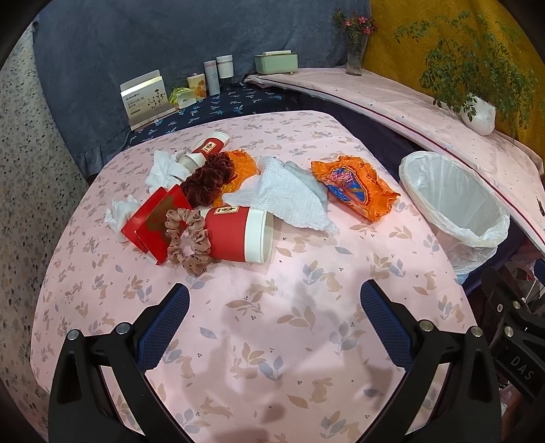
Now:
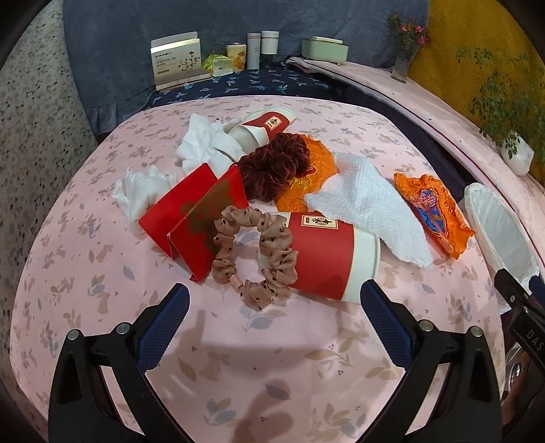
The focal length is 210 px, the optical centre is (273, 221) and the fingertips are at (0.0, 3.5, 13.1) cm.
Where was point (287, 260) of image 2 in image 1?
[200, 235]
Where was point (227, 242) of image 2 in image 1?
[173, 234]
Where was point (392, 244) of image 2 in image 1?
[284, 215]
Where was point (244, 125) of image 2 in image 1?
[189, 154]
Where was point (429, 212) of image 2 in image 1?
[344, 186]
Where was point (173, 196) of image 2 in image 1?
[141, 211]
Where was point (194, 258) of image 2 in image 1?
[156, 249]
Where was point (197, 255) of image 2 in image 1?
[158, 247]
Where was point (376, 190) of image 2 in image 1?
[278, 179]
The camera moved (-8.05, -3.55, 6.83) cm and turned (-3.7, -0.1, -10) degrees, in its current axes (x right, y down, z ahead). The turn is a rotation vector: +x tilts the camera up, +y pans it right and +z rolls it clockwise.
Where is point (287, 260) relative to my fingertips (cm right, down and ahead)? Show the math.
In image 1: (200, 235)
Lens distortion: small
With the camera's turn undone = (200, 235) rotated by (3.7, 0.1, 10) degrees = (200, 209)
Disparity in x = 200 - 287 = -87 px
Pixels from centre = 200 - 273 = -73 px
Depth = (focal length * move right - pixels from centre * move ahead) / disparity = (210 * (-8.05) - (-73) * 6.83) / (-87) = (-1690.5 - (-498.59)) / (-87) = -1191.91 / (-87) = 13.7 cm
Right of the camera = (x - centre x) * depth / focal length = (287 - 273) * 13.7 / 210 = 0.9 cm
Down from the camera = (y - centre y) * depth / focal length = (260 - 221) * 13.7 / 210 = 2.5 cm
Offset = (right, down, depth) - fingertips = (0.9, 2.5, 13.7) - (0.0, 3.5, 13.1) = (0.9, -1.0, 0.6) cm
Is that point where the fingertips would close? maybe
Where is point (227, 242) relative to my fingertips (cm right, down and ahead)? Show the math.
In image 1: (173, 234)
Lens distortion: too large to triangulate
Depth by eye ~ 15.6 cm
Right of the camera = (x - centre x) * depth / focal length = (227 - 273) * 15.6 / 210 = -3.4 cm
Down from the camera = (y - centre y) * depth / focal length = (242 - 221) * 15.6 / 210 = 1.6 cm
Offset = (right, down, depth) - fingertips = (-3.4, 1.6, 15.6) - (0.0, 3.5, 13.1) = (-3.4, -1.9, 2.5) cm
Is that point where the fingertips would close? no
